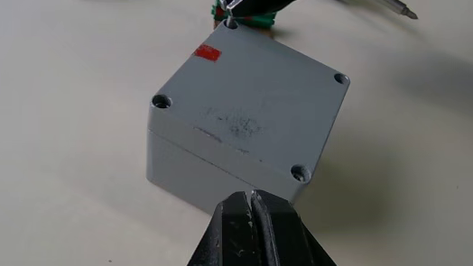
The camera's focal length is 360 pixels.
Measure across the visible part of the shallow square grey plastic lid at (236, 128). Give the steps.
Real size: about 9.2 cm
Endpoints: (197, 207), (279, 42)
Size in pixels = sqrt((279 - 197)^2 + (207 - 42)^2) = 184 px
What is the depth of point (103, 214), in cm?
17.4
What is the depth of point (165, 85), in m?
0.150
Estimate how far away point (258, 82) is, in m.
0.162
